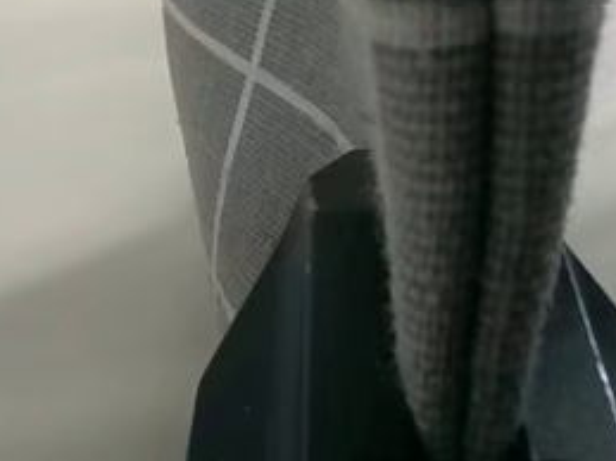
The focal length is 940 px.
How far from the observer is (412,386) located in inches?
2.51

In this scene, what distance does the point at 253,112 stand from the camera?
12.1cm

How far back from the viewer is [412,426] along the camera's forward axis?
6.2 centimetres

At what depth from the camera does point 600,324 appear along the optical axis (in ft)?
0.23

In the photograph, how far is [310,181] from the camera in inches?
3.21

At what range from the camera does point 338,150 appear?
0.11 m

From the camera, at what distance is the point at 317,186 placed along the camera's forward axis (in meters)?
0.08
